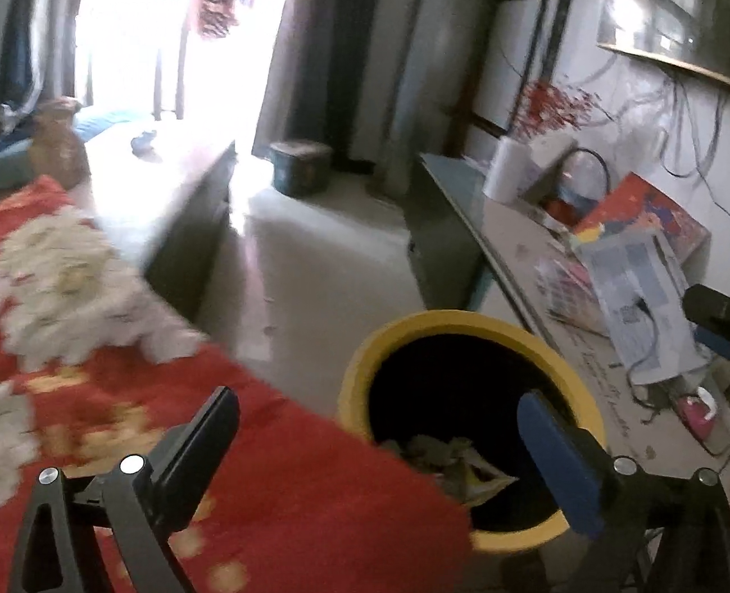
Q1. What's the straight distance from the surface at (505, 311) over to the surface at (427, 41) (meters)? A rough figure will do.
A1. 1.4

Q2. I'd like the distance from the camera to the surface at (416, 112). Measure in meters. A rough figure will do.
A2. 1.5

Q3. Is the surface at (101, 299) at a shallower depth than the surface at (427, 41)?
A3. Yes

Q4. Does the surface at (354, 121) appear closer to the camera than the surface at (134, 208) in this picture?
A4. No

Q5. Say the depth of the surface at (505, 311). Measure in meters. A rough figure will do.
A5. 0.7

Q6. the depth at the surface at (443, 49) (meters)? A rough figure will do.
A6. 1.3

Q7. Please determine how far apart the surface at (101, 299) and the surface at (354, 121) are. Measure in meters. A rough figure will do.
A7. 1.9

